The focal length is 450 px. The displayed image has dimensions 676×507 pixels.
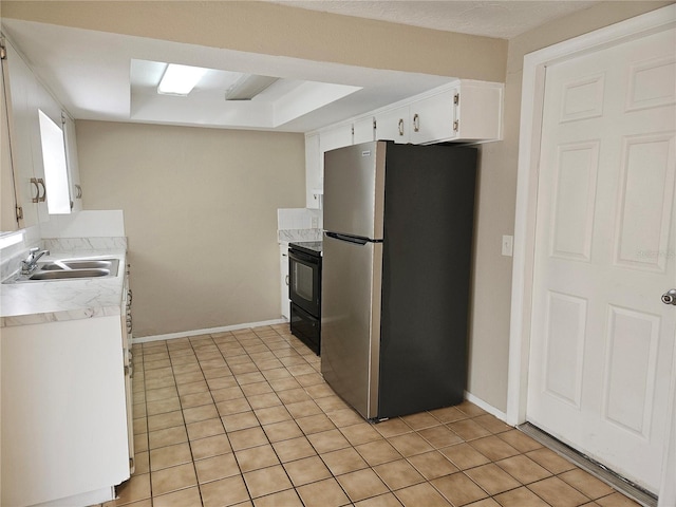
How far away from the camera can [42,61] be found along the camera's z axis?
2.15 m

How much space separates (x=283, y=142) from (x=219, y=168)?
73cm

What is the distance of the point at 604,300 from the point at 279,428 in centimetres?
189

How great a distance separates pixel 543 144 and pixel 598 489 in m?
1.73

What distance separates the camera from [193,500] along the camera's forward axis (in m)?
2.06

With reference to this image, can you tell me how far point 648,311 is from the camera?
6.59ft

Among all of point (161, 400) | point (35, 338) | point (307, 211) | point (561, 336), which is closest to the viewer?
point (35, 338)

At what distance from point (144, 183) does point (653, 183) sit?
12.5 ft

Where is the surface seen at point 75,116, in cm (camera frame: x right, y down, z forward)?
(-213, -111, 368)

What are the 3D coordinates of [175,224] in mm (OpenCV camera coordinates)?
(-1528, -274, 4285)

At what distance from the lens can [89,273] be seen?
294 centimetres

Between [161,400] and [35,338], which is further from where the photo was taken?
[161,400]

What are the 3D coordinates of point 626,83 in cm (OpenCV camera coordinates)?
(130, -76, 205)

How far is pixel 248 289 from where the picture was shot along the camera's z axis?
4.66 m

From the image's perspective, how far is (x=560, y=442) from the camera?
2.49m

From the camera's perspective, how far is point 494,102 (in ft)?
8.60

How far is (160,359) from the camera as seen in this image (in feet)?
12.5

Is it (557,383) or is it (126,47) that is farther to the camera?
(557,383)

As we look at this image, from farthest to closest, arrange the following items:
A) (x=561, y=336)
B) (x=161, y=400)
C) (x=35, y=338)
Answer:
(x=161, y=400), (x=561, y=336), (x=35, y=338)

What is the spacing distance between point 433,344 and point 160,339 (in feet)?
8.98

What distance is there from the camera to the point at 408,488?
7.02ft

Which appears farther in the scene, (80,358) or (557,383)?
(557,383)

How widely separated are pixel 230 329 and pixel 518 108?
3.34 metres
